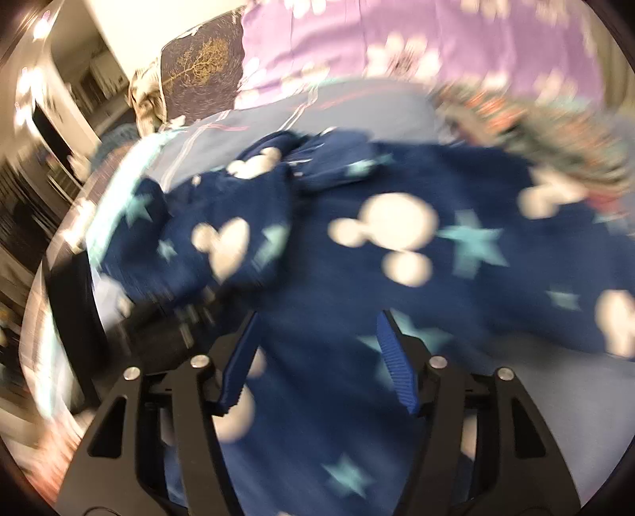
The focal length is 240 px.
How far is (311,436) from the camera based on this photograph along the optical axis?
0.383ft

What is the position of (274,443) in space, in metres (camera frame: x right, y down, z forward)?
(-0.028, 0.120, 0.116)

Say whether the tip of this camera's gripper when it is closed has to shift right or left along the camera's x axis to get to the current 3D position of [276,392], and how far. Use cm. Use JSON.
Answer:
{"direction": "left", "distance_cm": 2.9}

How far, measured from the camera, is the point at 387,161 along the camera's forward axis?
205 millimetres

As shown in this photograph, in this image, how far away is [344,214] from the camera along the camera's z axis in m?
0.200

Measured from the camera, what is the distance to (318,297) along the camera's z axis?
0.173m

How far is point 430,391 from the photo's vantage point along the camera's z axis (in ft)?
0.208

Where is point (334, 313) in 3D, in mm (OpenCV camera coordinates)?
(11, 42, 163)

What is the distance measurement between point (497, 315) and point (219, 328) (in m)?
0.196

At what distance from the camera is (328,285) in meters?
0.176

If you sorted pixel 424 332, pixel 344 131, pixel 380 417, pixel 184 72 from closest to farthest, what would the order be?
pixel 380 417 < pixel 424 332 < pixel 344 131 < pixel 184 72

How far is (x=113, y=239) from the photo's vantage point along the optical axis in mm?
226

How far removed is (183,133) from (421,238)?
670 millimetres

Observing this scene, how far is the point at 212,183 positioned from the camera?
11.78 inches

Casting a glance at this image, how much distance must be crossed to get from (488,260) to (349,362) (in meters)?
0.115

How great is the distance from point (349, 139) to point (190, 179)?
0.248 meters

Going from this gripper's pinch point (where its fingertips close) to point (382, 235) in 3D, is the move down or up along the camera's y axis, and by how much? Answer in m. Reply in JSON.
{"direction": "up", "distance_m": 0.050}

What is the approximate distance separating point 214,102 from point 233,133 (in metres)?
0.457

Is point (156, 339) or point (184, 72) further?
point (184, 72)

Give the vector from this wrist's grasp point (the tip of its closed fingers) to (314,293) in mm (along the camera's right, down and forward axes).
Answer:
(-4, -7, 45)

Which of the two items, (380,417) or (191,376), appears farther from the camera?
(380,417)

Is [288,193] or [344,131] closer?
[288,193]

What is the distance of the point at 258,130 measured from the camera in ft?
1.437

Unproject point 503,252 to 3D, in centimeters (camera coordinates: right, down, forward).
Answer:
(13.0, 0.0, 13.5)

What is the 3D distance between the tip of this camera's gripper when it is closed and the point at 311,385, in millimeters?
49

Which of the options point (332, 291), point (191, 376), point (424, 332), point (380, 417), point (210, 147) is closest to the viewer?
point (191, 376)

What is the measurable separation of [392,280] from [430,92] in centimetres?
39.6
